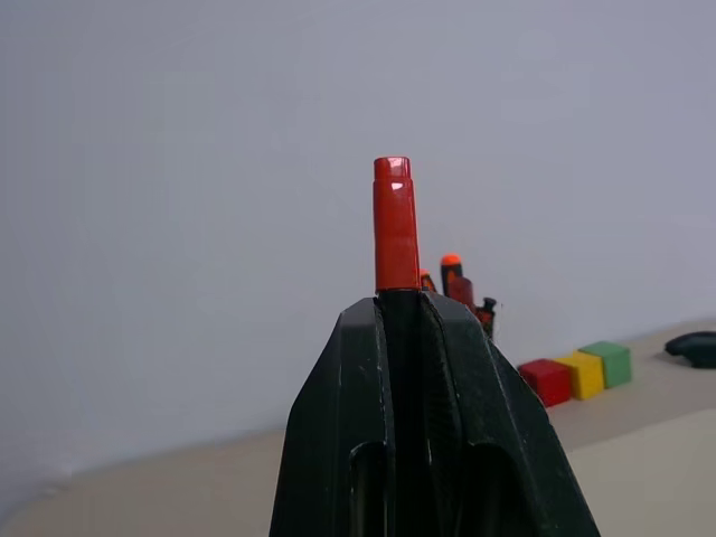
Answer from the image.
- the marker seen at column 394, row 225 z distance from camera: 4 in
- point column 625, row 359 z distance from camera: 21 in
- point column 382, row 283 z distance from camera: 4 in
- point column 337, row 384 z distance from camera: 3 in
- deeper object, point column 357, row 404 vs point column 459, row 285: Point column 459, row 285
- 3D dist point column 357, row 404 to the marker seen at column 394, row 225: 2 in
